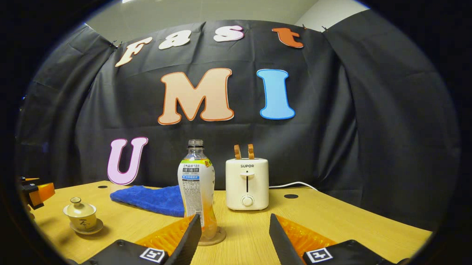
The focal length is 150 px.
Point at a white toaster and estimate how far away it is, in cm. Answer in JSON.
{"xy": [247, 171], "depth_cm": 41.0}
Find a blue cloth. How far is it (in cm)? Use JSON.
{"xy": [160, 200], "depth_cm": 41.1}
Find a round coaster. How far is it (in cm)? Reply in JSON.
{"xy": [220, 234], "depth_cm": 27.0}
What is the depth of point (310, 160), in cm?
75.3
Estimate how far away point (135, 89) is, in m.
0.763
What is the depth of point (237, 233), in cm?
28.4
